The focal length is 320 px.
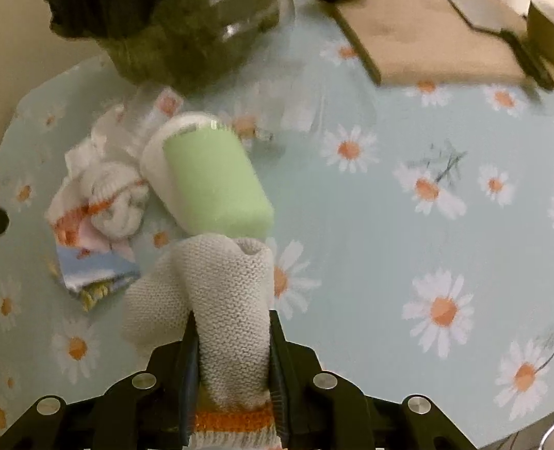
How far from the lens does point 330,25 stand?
359 mm

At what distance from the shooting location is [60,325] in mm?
235

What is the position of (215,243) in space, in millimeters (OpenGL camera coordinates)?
(-22, -7, -112)

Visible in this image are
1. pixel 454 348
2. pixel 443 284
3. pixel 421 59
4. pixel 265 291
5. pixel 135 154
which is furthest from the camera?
pixel 421 59

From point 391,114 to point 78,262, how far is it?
30.8 centimetres

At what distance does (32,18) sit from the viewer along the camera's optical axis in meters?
0.497

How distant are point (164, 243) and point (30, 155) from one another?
0.985ft

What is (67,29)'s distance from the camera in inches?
7.66

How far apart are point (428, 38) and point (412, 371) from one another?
354mm

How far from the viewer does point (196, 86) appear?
1.000 ft

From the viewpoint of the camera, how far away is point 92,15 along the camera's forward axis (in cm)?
19.2

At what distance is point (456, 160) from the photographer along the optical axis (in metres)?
0.252

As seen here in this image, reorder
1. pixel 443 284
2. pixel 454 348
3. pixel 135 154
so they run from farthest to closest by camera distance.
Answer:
pixel 135 154 > pixel 443 284 > pixel 454 348

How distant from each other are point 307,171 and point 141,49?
0.189 metres

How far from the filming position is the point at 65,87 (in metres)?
0.412

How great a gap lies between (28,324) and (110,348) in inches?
4.59

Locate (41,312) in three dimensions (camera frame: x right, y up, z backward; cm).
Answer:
(-23.1, -8.6, -24.3)

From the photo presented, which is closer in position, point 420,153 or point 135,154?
point 135,154

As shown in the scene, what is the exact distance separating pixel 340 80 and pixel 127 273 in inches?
11.05

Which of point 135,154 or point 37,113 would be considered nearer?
point 135,154

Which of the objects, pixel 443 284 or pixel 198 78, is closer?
pixel 443 284

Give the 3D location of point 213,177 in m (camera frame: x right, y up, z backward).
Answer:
(-0.041, 0.031, -0.201)

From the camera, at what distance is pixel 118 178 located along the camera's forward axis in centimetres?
22.0
